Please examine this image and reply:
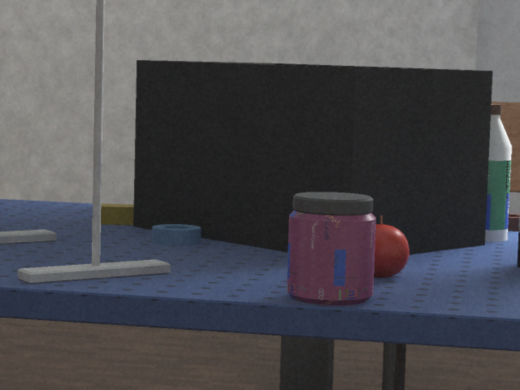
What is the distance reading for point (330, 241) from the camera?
129.5 centimetres

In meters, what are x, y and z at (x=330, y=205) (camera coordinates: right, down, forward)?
(0.065, 0.010, 1.295)

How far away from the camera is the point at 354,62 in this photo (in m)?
5.94

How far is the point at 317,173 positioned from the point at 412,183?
0.12m

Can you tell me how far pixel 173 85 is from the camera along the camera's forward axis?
1.78 meters

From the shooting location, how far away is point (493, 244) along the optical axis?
1772 mm

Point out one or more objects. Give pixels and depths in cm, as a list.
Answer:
- jar (331, 249): 129.6 cm

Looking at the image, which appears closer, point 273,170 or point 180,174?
point 273,170

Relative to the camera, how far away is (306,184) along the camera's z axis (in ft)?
5.33

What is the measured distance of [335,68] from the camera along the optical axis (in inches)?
62.32

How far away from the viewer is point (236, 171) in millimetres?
1706

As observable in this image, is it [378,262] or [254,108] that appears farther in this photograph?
[254,108]

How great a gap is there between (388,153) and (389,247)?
0.638ft

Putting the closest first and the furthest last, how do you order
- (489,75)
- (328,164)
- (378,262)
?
(378,262) → (328,164) → (489,75)

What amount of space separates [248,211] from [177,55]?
3794 mm

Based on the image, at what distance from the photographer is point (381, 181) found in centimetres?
161.1

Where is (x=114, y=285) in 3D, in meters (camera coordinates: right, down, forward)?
(-0.144, 0.090, 1.382)

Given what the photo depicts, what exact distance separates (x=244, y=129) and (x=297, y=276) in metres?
0.41
